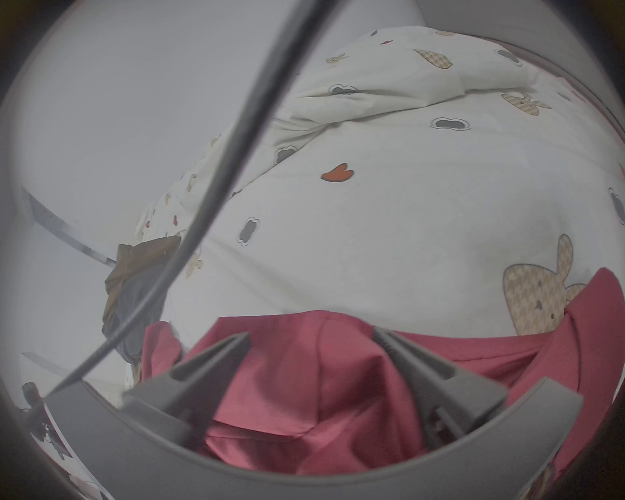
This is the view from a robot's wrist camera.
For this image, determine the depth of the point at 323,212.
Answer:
6.3in
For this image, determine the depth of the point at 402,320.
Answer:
3.5in
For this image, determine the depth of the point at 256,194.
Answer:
10.4in
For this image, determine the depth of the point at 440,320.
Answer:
3.1in
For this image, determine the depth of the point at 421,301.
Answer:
3.5in
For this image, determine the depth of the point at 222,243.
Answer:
10.2in
